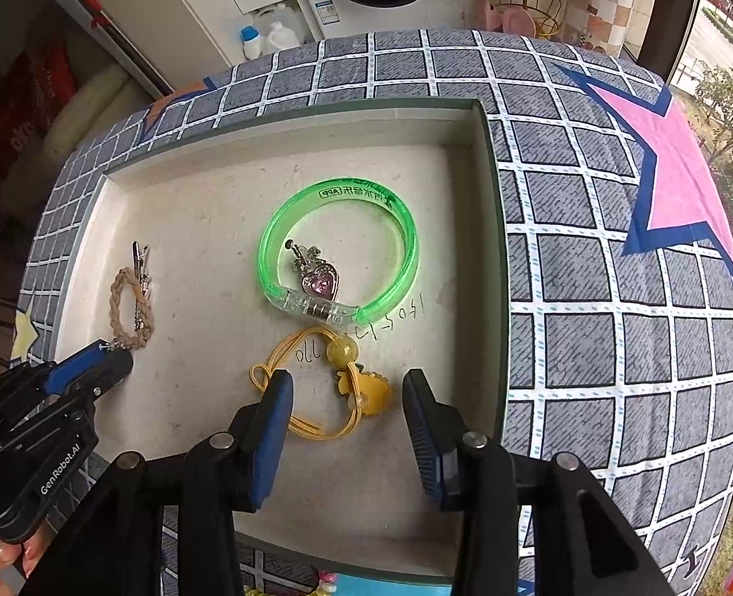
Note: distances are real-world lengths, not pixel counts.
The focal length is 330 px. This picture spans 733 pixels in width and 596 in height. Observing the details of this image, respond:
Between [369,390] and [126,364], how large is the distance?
15.4cm

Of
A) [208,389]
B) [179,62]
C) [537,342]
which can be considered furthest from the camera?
[179,62]

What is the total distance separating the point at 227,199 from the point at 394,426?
0.530ft

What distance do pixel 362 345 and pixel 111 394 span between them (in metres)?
0.18

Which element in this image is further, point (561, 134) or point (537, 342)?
point (561, 134)

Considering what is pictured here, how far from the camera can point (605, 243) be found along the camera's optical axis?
131 mm

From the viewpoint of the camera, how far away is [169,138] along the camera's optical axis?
0.23 meters

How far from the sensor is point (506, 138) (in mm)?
158

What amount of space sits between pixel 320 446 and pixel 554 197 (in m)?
0.17

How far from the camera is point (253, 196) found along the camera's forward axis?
0.18 m

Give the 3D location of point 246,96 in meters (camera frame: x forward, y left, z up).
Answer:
(0.214, 0.095, 0.164)

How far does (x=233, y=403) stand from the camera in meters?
0.15

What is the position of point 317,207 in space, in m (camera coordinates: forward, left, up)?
(0.164, 0.025, 0.047)

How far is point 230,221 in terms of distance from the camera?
0.18m

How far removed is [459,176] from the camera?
155 millimetres

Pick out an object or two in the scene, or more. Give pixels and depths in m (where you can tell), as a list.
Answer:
- green bangle [333,190]
- grey cloth [591,281]: 0.128 m
- pink heart pendant [320,281]: 0.144 m
- tray [301,132]: 0.164 m
- yellow cord bracelet [341,349]

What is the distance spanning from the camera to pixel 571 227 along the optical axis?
5.41 inches

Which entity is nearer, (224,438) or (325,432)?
(224,438)
